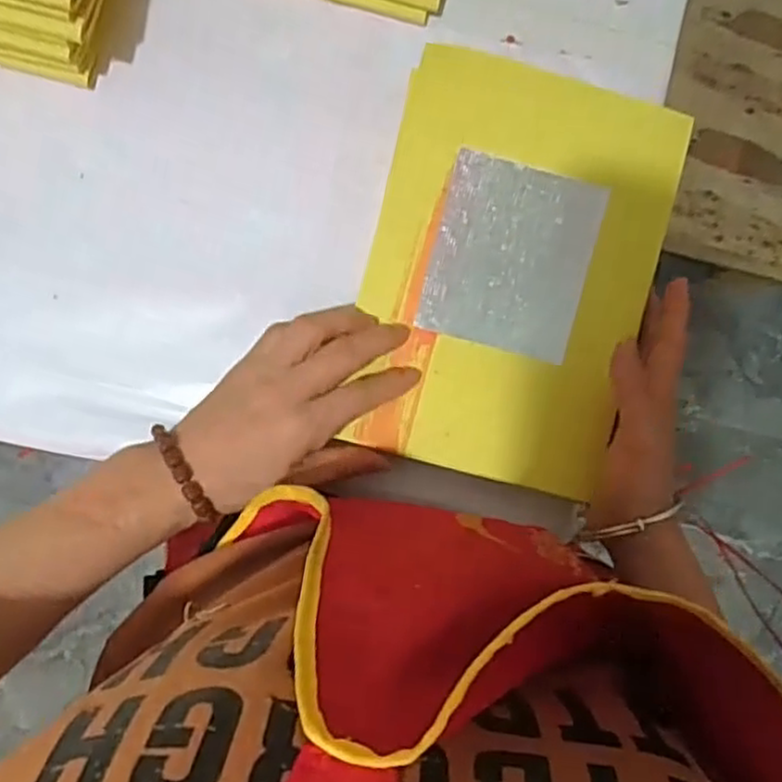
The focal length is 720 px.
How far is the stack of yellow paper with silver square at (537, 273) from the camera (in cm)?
40.7
